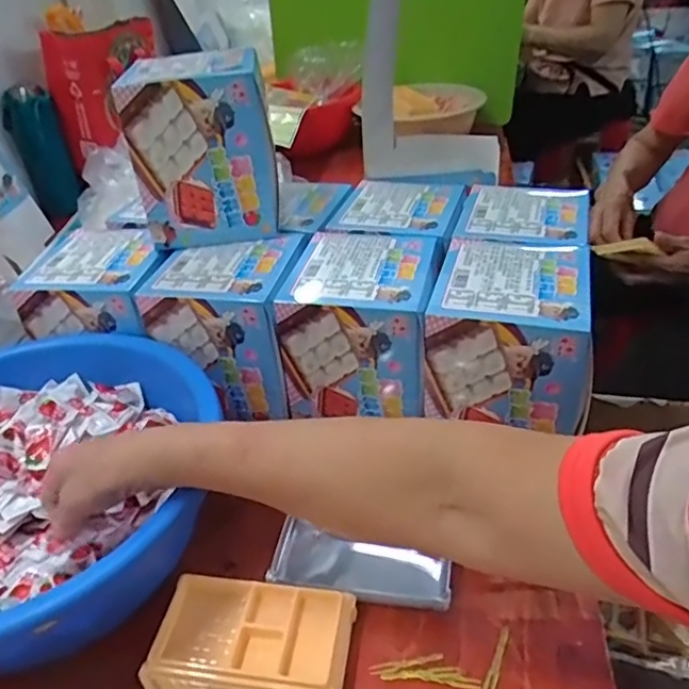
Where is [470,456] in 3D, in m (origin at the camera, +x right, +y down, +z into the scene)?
(0.068, 0.060, 0.335)

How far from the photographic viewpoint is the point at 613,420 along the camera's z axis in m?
0.834

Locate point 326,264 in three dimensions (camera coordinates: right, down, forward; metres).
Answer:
(-0.018, -0.077, 0.593)

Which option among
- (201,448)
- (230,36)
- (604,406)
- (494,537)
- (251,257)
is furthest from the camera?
(230,36)

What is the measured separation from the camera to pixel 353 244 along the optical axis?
622 mm

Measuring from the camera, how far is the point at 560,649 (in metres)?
0.443

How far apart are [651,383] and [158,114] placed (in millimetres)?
952

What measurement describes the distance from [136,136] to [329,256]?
214 millimetres

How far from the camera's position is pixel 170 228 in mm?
634

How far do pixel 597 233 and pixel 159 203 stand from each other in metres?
0.624

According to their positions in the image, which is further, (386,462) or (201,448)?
(201,448)

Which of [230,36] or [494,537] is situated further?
[230,36]

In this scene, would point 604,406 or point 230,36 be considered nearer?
point 604,406

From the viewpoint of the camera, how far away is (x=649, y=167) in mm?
1078

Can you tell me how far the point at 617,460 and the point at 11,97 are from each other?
1.190 m

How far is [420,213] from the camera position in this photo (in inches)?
26.68

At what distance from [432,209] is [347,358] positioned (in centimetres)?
22.4

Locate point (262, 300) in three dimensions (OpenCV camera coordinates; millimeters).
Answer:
(-75, -40, 557)

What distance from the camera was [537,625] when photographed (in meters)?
0.456

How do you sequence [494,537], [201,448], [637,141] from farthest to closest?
[637,141], [201,448], [494,537]

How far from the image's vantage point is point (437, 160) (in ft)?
3.183

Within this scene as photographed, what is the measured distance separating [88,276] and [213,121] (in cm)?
19.9

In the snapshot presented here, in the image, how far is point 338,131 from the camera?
1.337m
